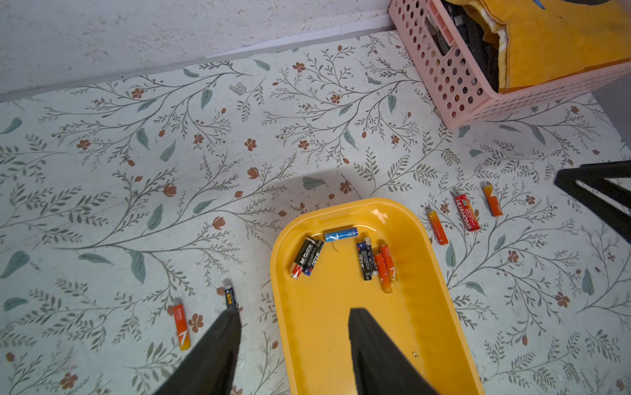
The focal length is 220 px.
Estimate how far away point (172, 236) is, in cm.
26.4
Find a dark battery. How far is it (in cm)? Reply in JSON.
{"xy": [362, 254], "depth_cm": 26.8}
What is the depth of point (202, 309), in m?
0.248
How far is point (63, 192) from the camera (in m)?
0.266
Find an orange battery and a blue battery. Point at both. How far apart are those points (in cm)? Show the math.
Orange battery: pixel (432, 214), depth ≈ 28.7 cm
Blue battery: pixel (334, 236), depth ≈ 27.1 cm
Difference across the image ≈ 13.4 cm
Depth difference = 28.7 − 27.1 = 1.6 cm
Straight-line distance = √(difference across the image² + depth difference²) = √(13.4² + 1.6²) = 13.5 cm
